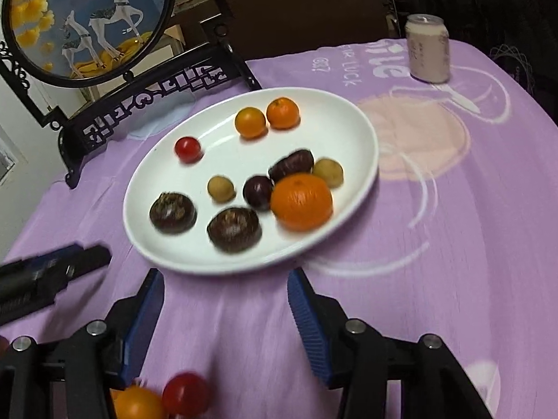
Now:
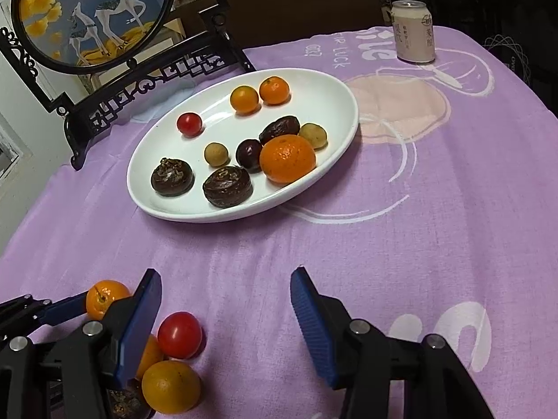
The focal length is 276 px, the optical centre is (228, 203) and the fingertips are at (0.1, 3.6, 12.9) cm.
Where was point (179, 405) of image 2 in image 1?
out of view
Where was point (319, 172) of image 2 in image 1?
[338, 221]
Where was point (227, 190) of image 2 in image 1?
[234, 237]
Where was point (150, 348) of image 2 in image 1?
[154, 408]
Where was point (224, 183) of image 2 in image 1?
[231, 229]
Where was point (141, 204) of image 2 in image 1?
[139, 246]
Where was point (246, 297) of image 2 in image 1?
[255, 354]
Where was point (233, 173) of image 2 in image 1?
[241, 215]
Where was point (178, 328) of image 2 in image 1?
[184, 389]
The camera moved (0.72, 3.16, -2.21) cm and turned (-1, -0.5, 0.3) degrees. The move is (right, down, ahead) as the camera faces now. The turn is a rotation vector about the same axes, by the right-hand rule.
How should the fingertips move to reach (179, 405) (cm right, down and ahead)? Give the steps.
Same point in image 1: out of view, so can't triangulate
Depth by eye ≈ 12.7 cm
Right of the camera ≈ -2.8 cm
Down from the camera ≈ 11.7 cm
From the fingertips = (right, down, depth) − fingertips = (-2.8, 11.7, 12.7) − (0.1, 3.6, 12.9) = (-2.9, 8.1, -0.2) cm
Would the fingertips close on that exact spot? no
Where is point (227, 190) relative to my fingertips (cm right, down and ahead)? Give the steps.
Same point in image 1: (234, 237)
Lens distortion: small
Without the rotation = (234, 237) rotated by (1, 0.5, -0.3) degrees = (237, 232)
Shift in y = 232 − 190 = 42 px
Pixels from centre = 232 − 203 = 29 px
Depth = (focal length × move down − pixels from centre × move ahead) / shift = (276 × 3.16 − 29 × (-2.21)) / 42 = (872.16 − (-64.09)) / 42 = 936.25 / 42 = 22.3 cm
Right of the camera = (x − centre x) × depth / focal length = (227 − 228) × 22.3 / 276 = -0.1 cm
Down from the camera = (y − centre y) × depth / focal length = (190 − 203) × 22.3 / 276 = -1.1 cm
From the fingertips = (right, down, depth) − fingertips = (-0.1, -1.1, 22.3) − (0.1, 3.6, 12.9) = (-0.2, -4.7, 9.4) cm
Would the fingertips close on that exact spot? no
